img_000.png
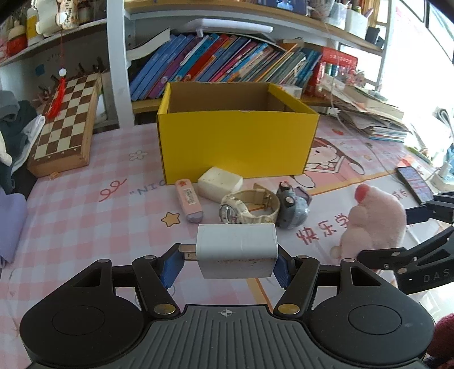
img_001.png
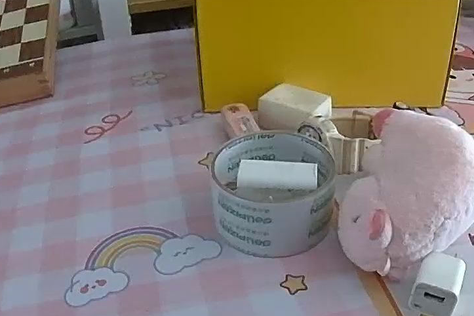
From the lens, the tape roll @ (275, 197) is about 303 mm away.
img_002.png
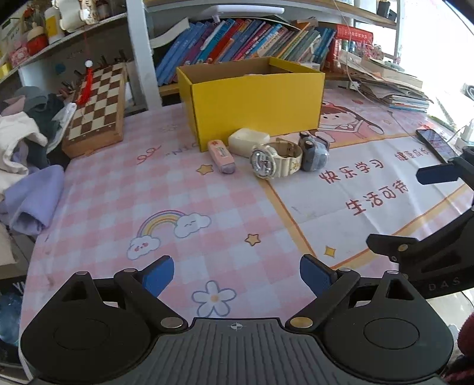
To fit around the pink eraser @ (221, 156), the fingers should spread 27 mm.
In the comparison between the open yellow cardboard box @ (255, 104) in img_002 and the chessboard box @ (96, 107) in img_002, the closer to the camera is the open yellow cardboard box.
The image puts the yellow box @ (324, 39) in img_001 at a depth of 398 mm.
